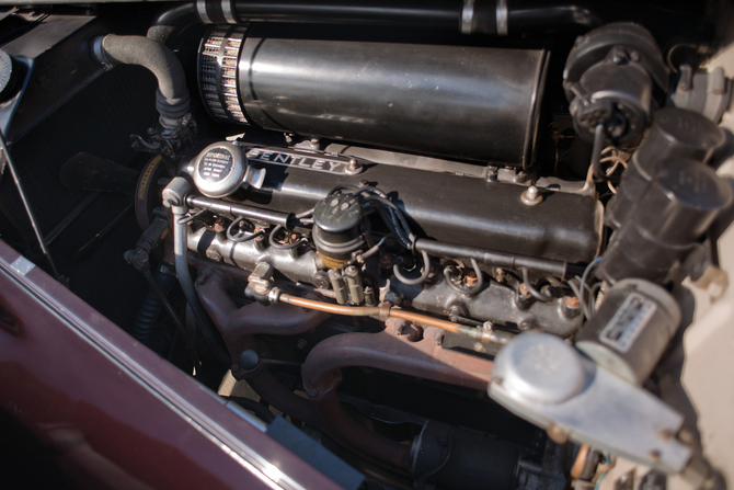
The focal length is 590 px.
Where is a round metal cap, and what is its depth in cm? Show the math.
Pixel: (539, 368)
Endpoints: (494, 360), (583, 377)
Apparent size = √((583 − 494)² + (377 − 360)²) = 91 px
Actual size ≈ 9.7 cm
Distance = focal length × actual size / apparent size = 590 × 9.7 / 91 = 62.9 cm
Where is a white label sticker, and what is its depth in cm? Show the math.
Pixel: (628, 322)
Endpoints: (610, 345), (646, 298)
Apparent size = √((646 − 610)² + (345 − 298)²) = 59 px
Actual size ≈ 6.7 cm
Distance = focal length × actual size / apparent size = 590 × 6.7 / 59 = 67.0 cm
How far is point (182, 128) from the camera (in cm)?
112.5
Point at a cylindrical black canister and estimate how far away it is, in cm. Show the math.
Pixel: (379, 92)
Endpoints: (198, 69), (537, 109)
Apparent size = √((537 − 198)² + (109 − 69)²) = 341 px
Actual size ≈ 57.5 cm
Distance = focal length × actual size / apparent size = 590 × 57.5 / 341 = 99.5 cm
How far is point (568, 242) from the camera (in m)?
0.88
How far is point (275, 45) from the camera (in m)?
1.06
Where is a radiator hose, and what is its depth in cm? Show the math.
Pixel: (152, 63)
Endpoints: (109, 34), (188, 106)
Apparent size = √((188 − 109)² + (106 − 34)²) = 107 px
Actual size ≈ 19.5 cm
Distance = focal length × actual size / apparent size = 590 × 19.5 / 107 = 107.5 cm
